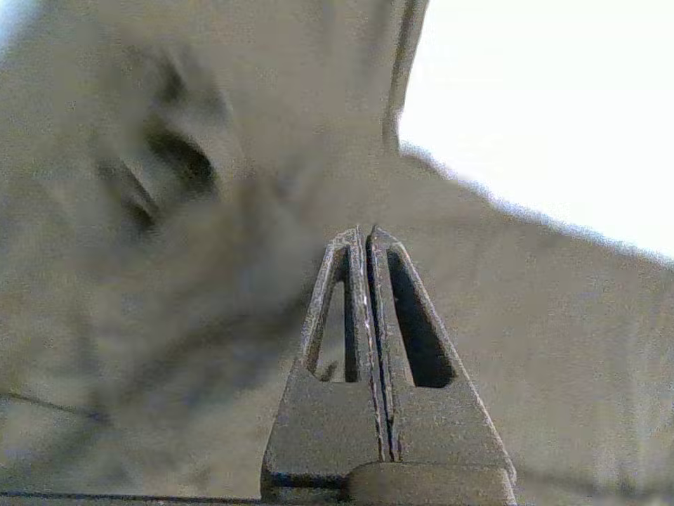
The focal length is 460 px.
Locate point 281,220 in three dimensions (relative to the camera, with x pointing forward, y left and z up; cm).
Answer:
(21.1, 2.6, 1.5)

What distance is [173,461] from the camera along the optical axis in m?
0.199

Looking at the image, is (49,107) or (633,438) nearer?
(49,107)

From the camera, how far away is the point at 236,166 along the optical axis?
0.197 meters

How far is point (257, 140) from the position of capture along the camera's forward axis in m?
0.201

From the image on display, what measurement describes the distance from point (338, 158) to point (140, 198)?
0.312ft

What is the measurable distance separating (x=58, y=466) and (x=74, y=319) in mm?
65

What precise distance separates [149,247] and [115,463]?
0.303ft

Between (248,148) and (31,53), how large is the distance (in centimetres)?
8.5

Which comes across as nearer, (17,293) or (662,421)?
(17,293)

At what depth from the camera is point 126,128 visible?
17.8 cm

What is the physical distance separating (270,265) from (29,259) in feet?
0.313

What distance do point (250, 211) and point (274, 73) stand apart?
0.063 metres

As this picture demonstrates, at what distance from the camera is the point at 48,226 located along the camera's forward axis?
0.170 m

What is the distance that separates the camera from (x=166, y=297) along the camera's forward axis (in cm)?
19.2

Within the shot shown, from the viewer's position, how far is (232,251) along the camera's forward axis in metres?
0.201

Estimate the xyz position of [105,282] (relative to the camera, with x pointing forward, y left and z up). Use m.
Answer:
(0.182, 0.094, -0.012)

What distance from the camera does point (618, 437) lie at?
1.223 ft

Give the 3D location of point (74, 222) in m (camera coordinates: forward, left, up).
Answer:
(0.175, 0.103, 0.012)

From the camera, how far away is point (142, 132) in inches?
7.11

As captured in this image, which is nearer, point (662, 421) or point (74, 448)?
point (74, 448)
